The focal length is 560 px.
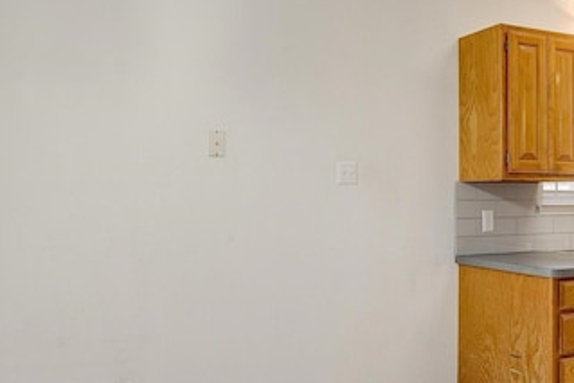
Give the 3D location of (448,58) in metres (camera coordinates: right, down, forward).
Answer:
(0.86, -0.71, 3.12)

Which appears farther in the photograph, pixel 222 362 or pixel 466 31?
pixel 466 31

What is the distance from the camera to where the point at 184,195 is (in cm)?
246

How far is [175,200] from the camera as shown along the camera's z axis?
244 cm

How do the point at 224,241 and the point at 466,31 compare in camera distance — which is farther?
the point at 466,31

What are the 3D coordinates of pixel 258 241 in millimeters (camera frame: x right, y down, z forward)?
(-140, 235, 2621)

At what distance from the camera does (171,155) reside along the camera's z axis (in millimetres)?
2435

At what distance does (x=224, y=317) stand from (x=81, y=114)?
1088mm

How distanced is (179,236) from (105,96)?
2.21ft

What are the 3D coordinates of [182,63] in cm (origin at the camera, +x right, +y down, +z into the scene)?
(-46, -56, 246)

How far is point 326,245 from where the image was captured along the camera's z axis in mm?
2784

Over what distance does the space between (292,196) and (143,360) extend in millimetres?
1005

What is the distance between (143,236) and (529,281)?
180 centimetres

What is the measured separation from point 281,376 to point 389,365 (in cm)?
61

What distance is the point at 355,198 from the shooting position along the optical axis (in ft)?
9.38

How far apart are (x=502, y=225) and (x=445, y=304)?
57cm

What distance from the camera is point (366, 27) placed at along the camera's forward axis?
2.88 meters

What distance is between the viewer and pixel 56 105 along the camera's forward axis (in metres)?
2.22

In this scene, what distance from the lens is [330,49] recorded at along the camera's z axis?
9.16ft

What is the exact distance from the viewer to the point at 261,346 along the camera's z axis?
2.63m

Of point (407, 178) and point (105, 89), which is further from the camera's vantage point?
point (407, 178)
